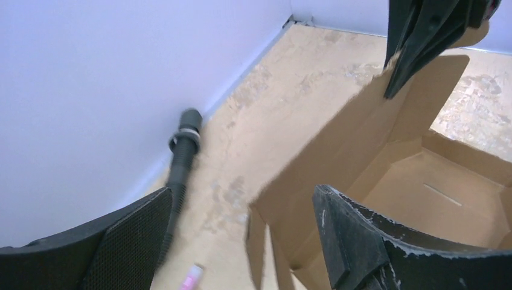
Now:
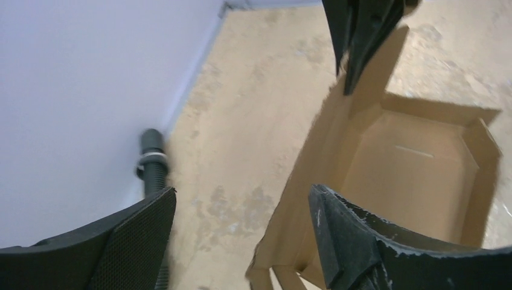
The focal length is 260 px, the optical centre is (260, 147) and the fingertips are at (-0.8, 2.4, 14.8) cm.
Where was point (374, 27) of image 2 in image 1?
[431, 30]
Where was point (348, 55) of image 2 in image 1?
[399, 54]
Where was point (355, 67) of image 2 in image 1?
[403, 68]
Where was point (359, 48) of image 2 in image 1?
[411, 48]
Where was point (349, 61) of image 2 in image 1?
[398, 59]
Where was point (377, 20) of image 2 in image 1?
[436, 22]
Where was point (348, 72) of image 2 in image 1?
[395, 71]
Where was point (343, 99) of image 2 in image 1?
[381, 103]
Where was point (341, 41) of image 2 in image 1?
[396, 40]
